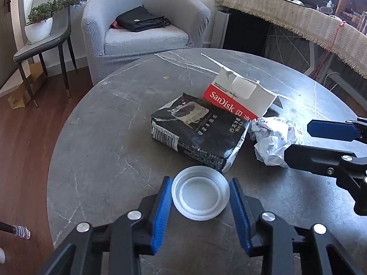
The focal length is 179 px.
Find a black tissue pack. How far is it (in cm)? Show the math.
Pixel: (199, 130)
Opposite edges: (157, 110), (239, 149)
Apparent span = √((239 - 157)² + (149 - 110)²) = 91 px
Real span ≈ 7.6 cm
Distance = focal length · real span / apparent span = 179 · 7.6 / 91 = 14.9 cm
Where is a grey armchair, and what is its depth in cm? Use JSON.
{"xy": [146, 40], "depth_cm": 82.8}
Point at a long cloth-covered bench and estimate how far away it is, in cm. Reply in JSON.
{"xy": [318, 22], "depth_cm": 61.6}
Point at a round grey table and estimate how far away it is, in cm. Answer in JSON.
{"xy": [103, 147], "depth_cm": 14.4}
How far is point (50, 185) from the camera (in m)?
0.11
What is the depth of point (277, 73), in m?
0.31
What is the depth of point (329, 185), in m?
0.15
